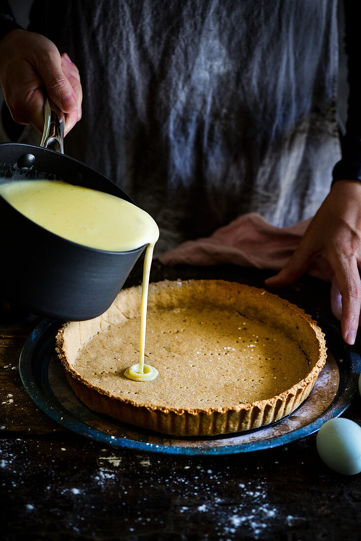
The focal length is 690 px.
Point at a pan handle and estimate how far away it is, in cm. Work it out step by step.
Location: (52, 130)
Opposite edges: (47, 98), (57, 151)
Size in the image = sqrt((57 - 47)^2 + (151 - 98)^2) = 54 px
True size: about 5.1 cm
Distance from the camera = focal length * true size / size in the image = 690 * 5.1 / 54 = 65.2 cm
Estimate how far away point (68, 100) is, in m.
0.642
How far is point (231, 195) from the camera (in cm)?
94.4
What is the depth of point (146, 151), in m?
0.889
